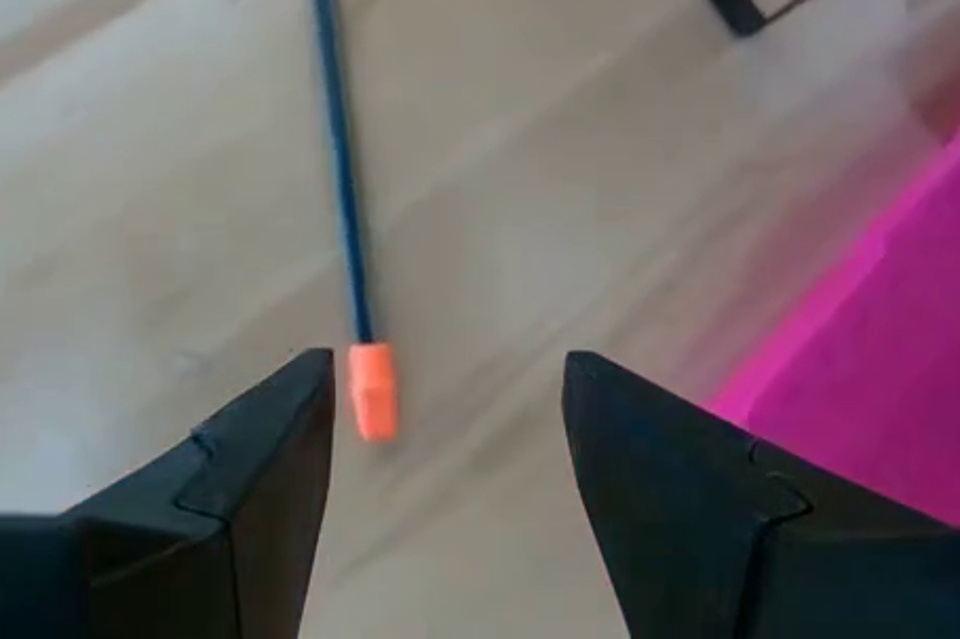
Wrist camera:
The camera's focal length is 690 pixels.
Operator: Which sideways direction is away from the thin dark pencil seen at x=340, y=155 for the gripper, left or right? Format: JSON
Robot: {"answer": "right"}
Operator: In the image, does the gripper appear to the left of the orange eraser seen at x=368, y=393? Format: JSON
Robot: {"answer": false}
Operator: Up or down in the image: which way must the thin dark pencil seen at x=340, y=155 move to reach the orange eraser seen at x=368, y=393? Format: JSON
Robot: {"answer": "down"}
